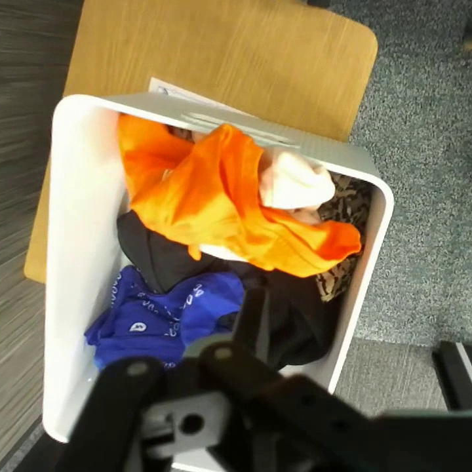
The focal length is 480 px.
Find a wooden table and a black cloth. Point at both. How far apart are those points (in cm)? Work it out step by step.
Wooden table: pixel (240, 59), depth ≈ 52.0 cm
Black cloth: pixel (292, 321), depth ≈ 50.0 cm
Gap across the image ≈ 28.5 cm
Depth gap = 52.0 - 50.0 = 2.0 cm
Distance = √(gap across the image² + depth gap²) = √(28.5² + 2.0²) = 28.6 cm
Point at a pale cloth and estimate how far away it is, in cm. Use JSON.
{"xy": [295, 184], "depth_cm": 36.5}
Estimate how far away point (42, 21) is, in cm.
72.4
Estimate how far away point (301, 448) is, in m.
0.082
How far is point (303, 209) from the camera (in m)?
0.389
